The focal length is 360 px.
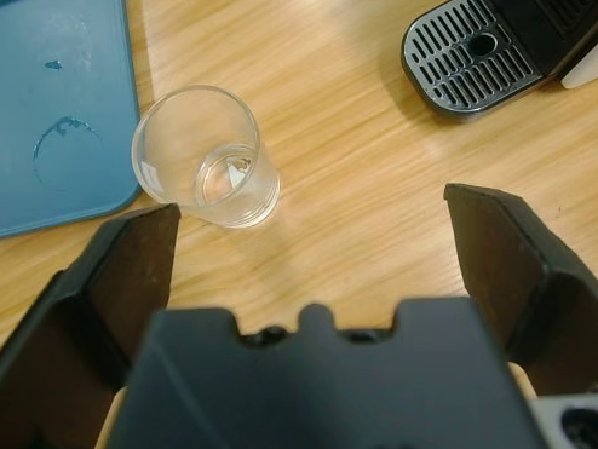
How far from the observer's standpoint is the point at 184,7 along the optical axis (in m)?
0.314

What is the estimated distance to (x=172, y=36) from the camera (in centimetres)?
31.0

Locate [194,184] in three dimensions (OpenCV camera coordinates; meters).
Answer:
(-0.080, -0.030, 0.277)

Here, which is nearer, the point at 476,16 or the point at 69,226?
the point at 476,16

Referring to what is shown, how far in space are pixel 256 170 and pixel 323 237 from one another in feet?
0.275

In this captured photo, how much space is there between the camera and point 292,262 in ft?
0.867

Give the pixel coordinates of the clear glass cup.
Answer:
(208, 156)

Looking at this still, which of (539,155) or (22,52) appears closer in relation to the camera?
(539,155)

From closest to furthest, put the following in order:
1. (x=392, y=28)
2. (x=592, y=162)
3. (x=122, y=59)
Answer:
(x=592, y=162), (x=392, y=28), (x=122, y=59)

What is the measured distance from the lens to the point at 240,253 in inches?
10.64

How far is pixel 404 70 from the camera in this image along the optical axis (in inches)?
10.24

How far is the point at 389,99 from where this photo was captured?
0.276 m

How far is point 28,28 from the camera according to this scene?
0.328 metres

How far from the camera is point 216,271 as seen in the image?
0.887 feet

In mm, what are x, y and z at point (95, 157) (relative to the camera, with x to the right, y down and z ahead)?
(-165, -54, 297)

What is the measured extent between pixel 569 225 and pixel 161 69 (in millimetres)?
335

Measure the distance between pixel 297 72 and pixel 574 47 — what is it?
18.6 centimetres

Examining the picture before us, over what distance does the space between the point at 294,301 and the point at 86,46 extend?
0.922ft

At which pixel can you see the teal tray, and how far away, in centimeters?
(27, 62), 32.2 centimeters
